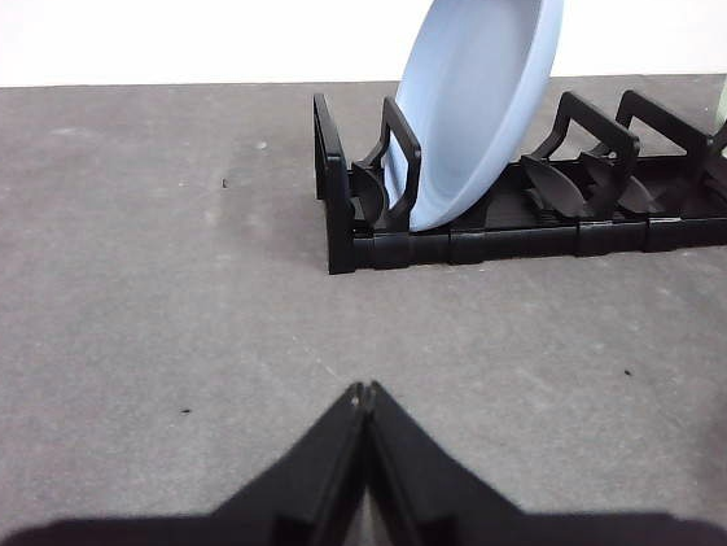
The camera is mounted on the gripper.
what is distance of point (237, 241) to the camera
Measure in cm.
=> Approximately 40.0 cm.
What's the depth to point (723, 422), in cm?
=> Approximately 27.6 cm.
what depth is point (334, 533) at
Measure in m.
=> Approximately 0.087 m.
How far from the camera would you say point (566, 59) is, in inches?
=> Approximately 29.0 in.
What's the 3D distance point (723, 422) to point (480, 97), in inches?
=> Approximately 9.1 in.
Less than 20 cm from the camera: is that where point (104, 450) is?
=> No.
